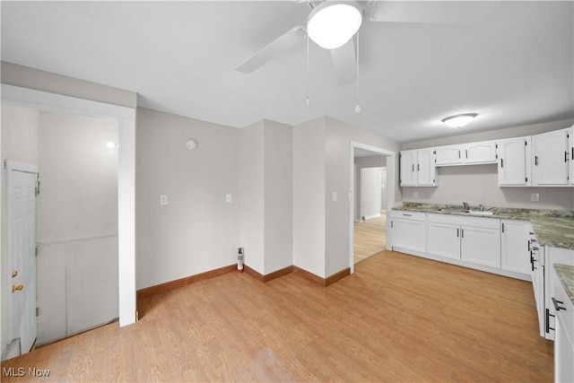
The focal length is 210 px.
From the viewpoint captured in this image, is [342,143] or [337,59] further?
[342,143]

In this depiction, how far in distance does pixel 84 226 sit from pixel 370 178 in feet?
28.0

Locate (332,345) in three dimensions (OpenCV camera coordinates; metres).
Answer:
(0.39, 1.32, 1.78)

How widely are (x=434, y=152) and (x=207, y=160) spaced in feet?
13.5

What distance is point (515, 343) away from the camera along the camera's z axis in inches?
70.2

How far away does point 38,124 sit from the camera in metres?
2.35

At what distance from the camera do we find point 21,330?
2062 mm

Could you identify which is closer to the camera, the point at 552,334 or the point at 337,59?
the point at 337,59

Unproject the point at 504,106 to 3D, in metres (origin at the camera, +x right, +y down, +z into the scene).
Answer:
(2.59, -1.01, 2.48)

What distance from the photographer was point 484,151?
11.5 feet

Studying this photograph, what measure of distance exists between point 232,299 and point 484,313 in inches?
109

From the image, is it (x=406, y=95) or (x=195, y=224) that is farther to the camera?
(x=195, y=224)

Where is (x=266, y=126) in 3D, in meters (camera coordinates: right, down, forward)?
(-0.29, -0.92, 2.96)

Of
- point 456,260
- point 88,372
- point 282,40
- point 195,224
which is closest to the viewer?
point 282,40

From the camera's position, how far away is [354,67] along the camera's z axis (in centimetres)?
127

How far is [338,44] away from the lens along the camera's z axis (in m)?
0.98

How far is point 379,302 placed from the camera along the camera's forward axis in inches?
96.0

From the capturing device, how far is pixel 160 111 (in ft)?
8.70

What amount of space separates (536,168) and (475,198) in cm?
94

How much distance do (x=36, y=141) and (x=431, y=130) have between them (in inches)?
214

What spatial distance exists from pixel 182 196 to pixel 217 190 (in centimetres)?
49

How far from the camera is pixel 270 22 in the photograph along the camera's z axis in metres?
1.22

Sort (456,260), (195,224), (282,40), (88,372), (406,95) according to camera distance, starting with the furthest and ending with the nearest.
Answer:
1. (456,260)
2. (195,224)
3. (406,95)
4. (88,372)
5. (282,40)
